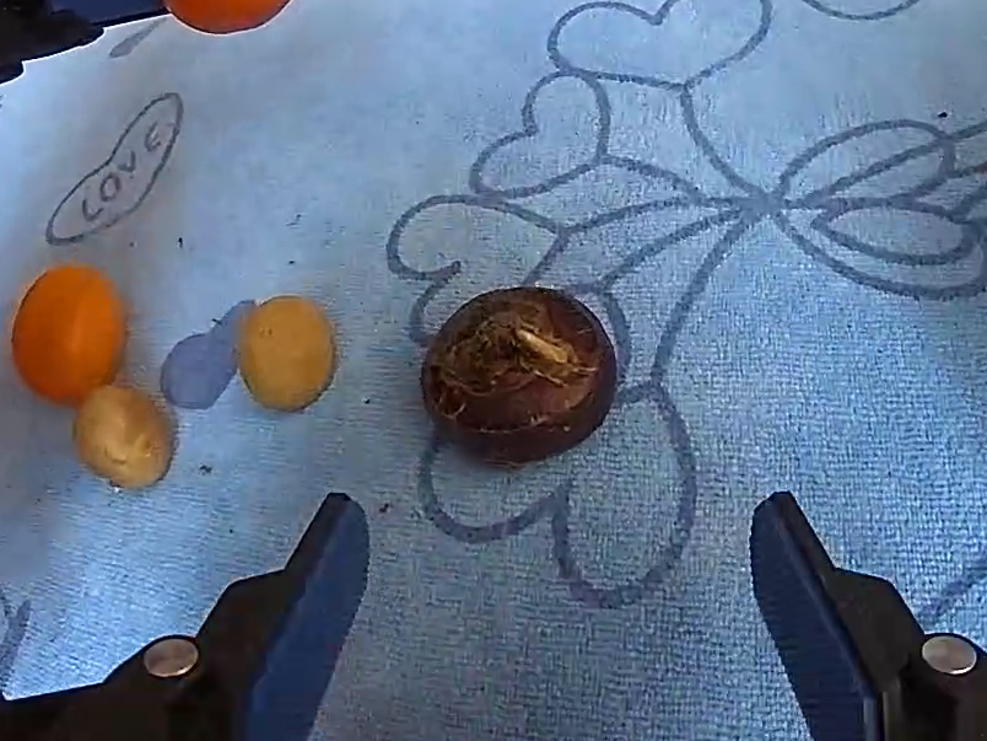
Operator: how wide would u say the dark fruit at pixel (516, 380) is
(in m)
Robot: Approx. 0.039 m
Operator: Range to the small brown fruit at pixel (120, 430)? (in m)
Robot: Approx. 0.165 m
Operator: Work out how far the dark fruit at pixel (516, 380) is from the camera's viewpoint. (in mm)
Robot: Approx. 150 mm
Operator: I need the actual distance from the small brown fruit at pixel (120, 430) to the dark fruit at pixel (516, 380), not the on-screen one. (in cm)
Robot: Approx. 10.3 cm
